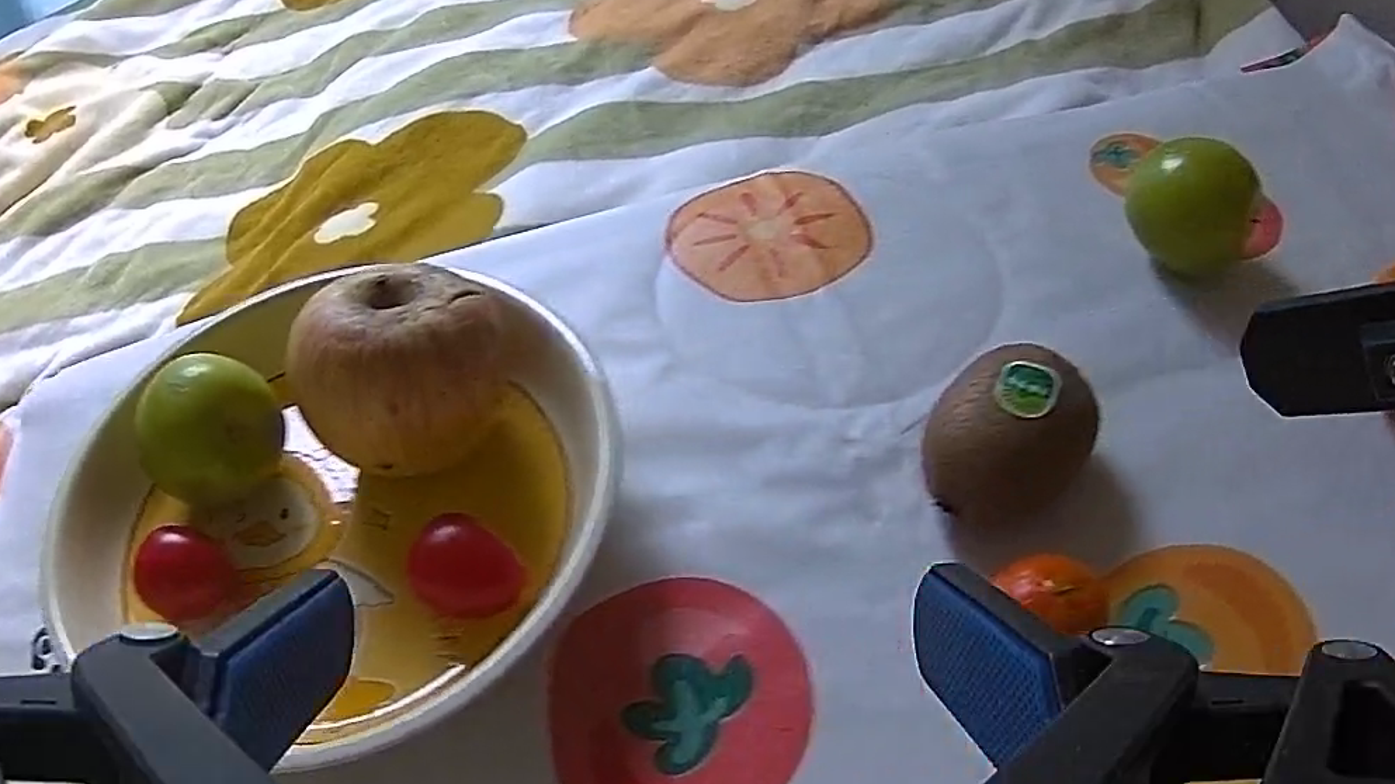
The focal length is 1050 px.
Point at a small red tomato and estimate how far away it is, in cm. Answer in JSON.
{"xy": [467, 573], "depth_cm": 29.1}
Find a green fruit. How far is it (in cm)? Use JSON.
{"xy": [1193, 193], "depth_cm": 34.5}
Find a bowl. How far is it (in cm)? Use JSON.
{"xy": [545, 478], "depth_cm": 33.7}
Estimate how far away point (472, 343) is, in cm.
31.6
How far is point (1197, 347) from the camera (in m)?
0.34
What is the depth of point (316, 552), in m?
0.33
